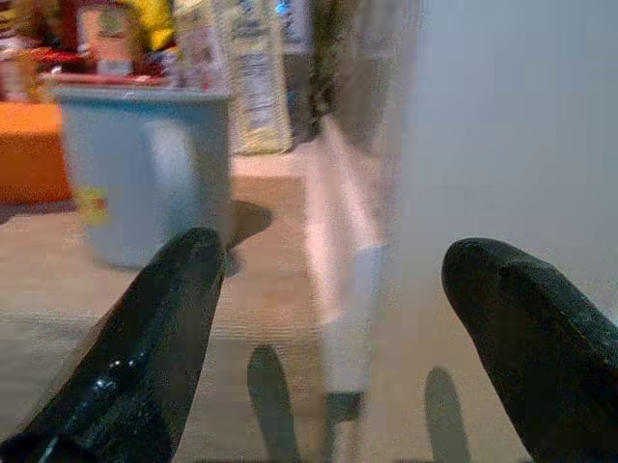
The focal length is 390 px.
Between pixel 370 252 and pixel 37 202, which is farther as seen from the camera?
pixel 37 202

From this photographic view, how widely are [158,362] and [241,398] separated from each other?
0.11 meters

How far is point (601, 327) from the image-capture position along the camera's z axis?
6.2cm

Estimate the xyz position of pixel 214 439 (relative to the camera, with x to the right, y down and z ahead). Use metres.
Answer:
(-0.042, 0.092, 0.168)

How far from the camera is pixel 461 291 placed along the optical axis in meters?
0.10

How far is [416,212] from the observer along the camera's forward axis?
135 mm

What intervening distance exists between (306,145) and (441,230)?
0.42 meters

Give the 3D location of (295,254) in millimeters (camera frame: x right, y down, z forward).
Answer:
(-9, 14, 210)

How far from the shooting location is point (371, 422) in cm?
17.3

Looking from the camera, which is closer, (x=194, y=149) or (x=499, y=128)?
(x=499, y=128)

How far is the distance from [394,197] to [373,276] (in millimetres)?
31

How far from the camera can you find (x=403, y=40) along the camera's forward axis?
13.0 cm

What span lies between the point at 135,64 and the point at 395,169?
428 millimetres

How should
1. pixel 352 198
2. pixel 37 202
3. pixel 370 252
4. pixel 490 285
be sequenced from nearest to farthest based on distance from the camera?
pixel 490 285, pixel 370 252, pixel 352 198, pixel 37 202

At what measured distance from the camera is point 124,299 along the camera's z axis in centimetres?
6.8

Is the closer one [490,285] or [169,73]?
[490,285]

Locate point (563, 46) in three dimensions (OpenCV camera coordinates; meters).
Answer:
(0.074, -0.054, 0.114)

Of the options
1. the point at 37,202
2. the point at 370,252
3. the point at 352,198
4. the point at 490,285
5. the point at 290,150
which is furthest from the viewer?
the point at 290,150

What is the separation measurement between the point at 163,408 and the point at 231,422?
11.3cm

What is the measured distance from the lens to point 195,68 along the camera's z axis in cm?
46.5

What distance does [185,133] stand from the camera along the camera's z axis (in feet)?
0.52

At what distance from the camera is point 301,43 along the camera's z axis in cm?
49.9

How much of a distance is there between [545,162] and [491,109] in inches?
1.03
